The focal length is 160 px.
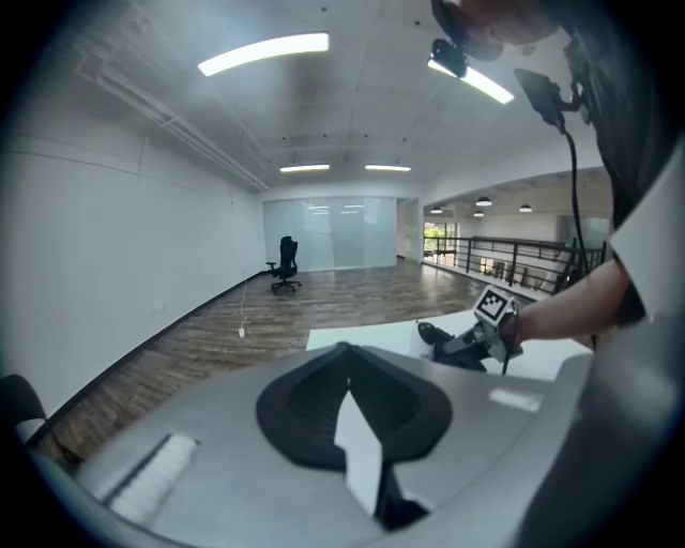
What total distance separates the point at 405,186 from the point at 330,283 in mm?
3772

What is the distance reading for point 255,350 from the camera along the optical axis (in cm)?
143.1

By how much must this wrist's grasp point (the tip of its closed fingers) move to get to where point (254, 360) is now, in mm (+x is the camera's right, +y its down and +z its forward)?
(-845, 820, 1193)

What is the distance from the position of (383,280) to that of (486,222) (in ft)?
11.48

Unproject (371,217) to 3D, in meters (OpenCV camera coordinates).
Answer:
(0.877, -1.510, 4.637)

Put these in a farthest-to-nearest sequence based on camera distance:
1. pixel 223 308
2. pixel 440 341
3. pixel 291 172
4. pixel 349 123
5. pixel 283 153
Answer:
pixel 291 172, pixel 283 153, pixel 349 123, pixel 223 308, pixel 440 341

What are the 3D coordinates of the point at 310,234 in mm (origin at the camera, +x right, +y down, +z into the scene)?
(-907, -971, 4555)

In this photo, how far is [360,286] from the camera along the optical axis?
3.22m

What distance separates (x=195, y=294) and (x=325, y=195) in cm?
395.3

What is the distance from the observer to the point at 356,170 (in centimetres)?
435.4

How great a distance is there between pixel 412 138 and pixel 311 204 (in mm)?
3217

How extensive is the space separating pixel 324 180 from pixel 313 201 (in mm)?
725

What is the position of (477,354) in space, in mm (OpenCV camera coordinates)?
(304, 194, 273)

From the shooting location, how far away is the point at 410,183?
178.22 inches

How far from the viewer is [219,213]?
273.6 cm

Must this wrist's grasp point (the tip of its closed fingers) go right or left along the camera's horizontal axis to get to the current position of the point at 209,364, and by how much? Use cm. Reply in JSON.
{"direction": "left", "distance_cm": 128.2}

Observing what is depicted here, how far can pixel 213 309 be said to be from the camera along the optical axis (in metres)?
2.23

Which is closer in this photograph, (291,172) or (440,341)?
(440,341)

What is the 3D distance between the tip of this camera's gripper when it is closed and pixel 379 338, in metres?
0.45

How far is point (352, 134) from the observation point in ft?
10.39

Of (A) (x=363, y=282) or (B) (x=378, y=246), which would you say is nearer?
(A) (x=363, y=282)

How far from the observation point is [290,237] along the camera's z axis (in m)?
3.01

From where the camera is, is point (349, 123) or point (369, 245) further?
point (369, 245)

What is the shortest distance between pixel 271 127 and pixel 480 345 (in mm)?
4343

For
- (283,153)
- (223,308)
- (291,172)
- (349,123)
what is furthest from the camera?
(291,172)

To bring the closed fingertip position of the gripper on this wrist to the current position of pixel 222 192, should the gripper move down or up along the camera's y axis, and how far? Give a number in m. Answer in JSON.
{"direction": "up", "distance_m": 1.648}

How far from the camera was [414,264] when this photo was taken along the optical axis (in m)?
4.80
